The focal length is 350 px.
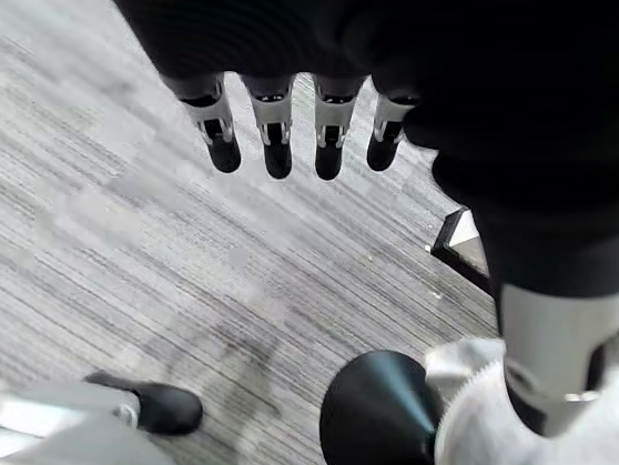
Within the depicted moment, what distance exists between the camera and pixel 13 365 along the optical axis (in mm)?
522

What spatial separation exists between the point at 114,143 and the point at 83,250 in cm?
20.0

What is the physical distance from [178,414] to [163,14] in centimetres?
56.4

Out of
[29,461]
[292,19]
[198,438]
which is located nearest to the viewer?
[292,19]

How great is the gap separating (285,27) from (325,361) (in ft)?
2.027

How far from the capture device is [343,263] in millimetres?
690

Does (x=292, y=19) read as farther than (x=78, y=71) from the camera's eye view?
No

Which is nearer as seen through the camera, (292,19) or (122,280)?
(292,19)

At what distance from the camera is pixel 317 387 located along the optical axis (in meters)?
0.611

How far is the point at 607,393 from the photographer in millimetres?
168

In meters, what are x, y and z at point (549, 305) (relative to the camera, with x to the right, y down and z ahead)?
(0.051, 0.016, 0.071)

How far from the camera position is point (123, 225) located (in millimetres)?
615

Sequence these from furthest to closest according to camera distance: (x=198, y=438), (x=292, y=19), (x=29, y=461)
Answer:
1. (x=198, y=438)
2. (x=29, y=461)
3. (x=292, y=19)

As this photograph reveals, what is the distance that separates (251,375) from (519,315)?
0.580m

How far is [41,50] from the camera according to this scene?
674mm

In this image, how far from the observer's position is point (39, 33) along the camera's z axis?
68.2 cm

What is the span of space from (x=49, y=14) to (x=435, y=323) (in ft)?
3.154

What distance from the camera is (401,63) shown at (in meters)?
0.059

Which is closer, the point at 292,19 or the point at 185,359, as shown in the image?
the point at 292,19

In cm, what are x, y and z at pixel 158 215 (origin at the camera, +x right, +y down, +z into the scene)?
(-26.7, -2.8, 63.2)

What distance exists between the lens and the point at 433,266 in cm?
74.1

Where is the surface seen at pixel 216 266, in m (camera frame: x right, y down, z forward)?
(-0.166, 0.063, 0.630)

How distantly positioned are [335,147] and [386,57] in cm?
13.0
